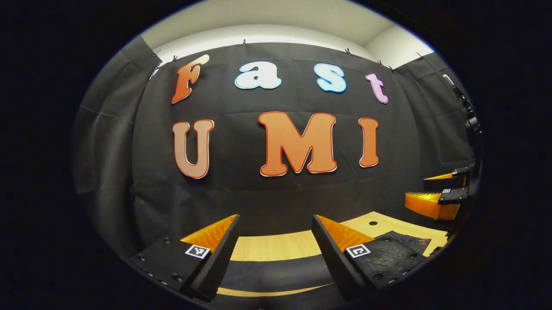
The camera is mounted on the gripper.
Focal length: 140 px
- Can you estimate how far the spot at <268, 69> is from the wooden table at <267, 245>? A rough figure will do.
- Roughly 44 in
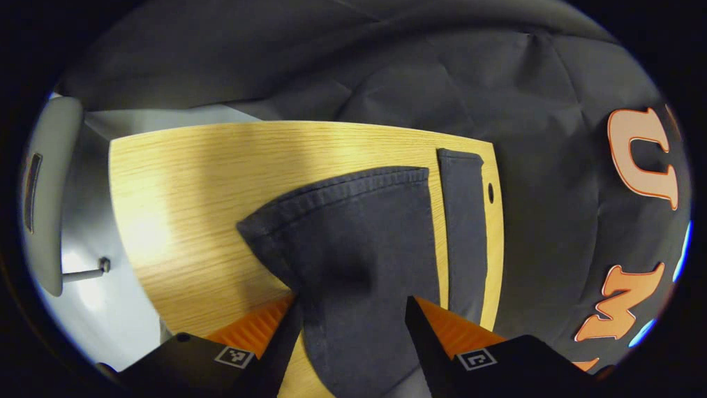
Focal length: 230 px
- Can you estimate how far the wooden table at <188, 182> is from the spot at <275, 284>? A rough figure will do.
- Roughly 4 in
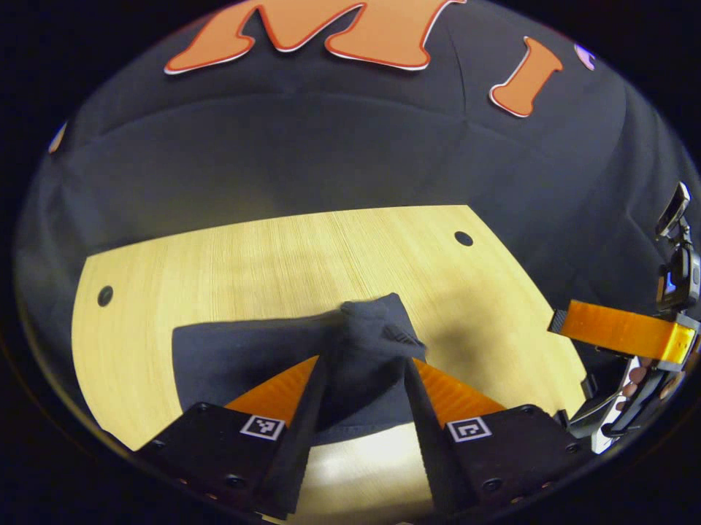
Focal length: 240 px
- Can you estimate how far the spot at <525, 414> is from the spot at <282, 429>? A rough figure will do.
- Roughly 4 in
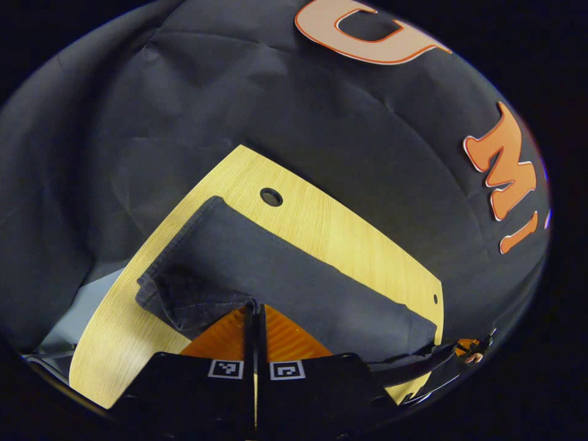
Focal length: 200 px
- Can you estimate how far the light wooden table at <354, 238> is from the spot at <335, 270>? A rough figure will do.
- Roughly 7 in
